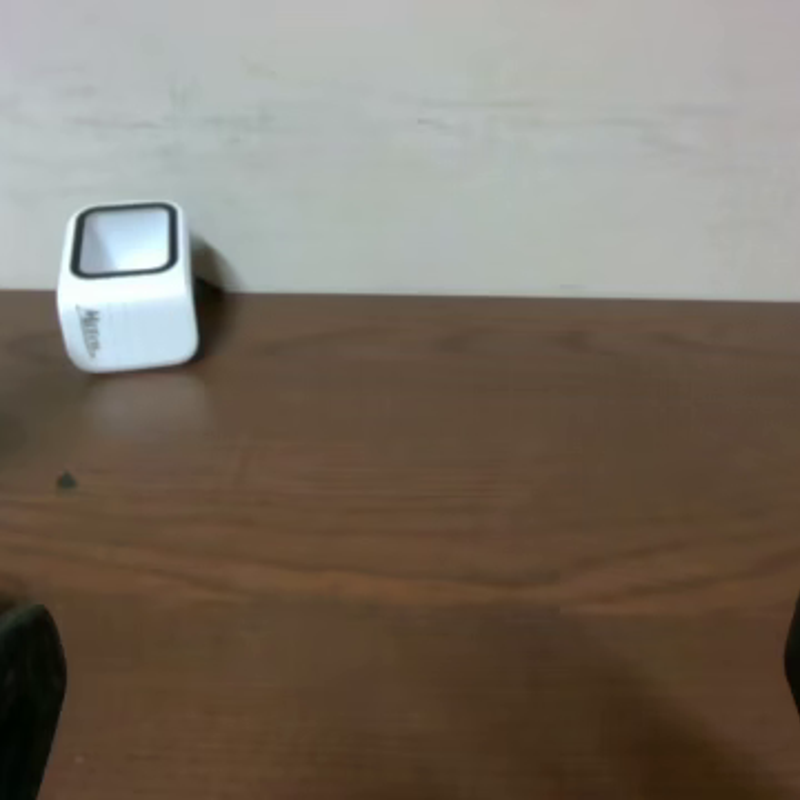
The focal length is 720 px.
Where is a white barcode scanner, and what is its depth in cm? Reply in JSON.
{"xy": [123, 281], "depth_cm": 47.2}
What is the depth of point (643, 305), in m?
0.581
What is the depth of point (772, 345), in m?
0.523
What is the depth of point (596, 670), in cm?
28.7
